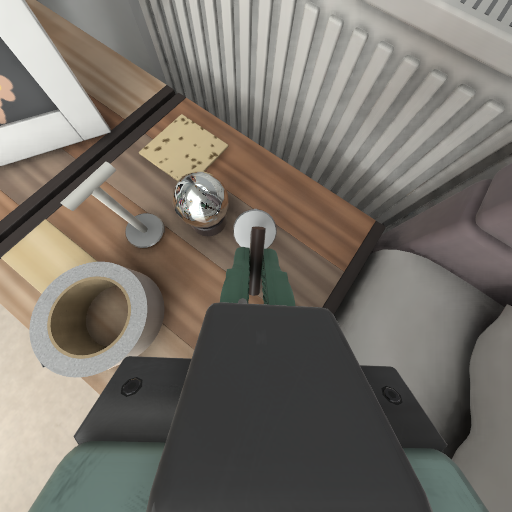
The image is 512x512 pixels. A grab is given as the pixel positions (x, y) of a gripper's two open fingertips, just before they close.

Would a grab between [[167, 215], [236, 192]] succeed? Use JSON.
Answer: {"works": true}

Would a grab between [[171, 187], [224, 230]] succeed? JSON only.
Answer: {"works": true}

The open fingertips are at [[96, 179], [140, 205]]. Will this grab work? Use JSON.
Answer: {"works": true}

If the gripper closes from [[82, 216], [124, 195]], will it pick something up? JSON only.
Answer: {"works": false, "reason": "finger_hits_object"}

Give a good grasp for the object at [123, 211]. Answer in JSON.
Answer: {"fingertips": [[78, 227], [136, 176]]}

